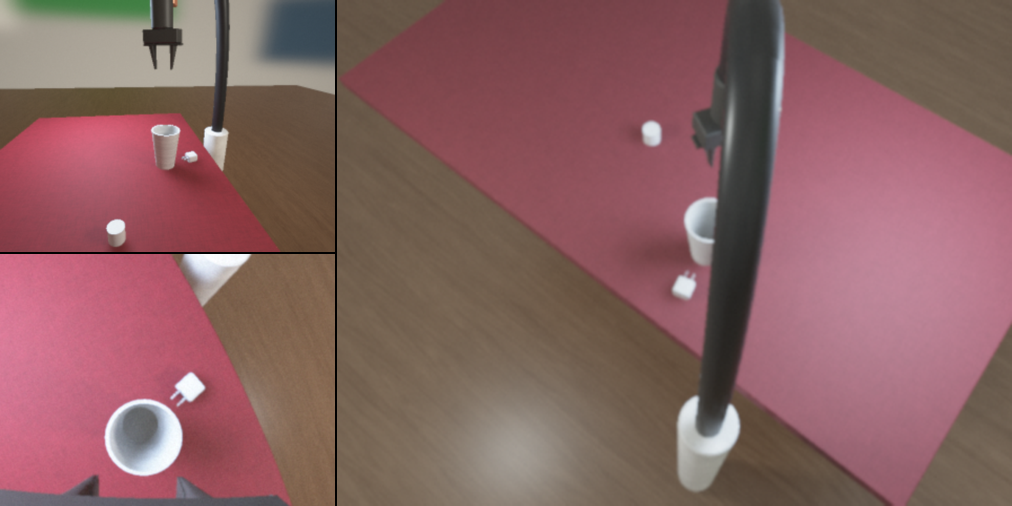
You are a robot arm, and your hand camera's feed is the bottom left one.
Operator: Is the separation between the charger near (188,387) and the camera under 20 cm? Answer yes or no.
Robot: No.
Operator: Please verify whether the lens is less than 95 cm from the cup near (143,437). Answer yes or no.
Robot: Yes.
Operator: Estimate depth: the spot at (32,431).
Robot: 39.8 cm.
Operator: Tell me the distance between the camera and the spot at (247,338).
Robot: 111.8 cm.
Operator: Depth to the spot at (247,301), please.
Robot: 112.2 cm.
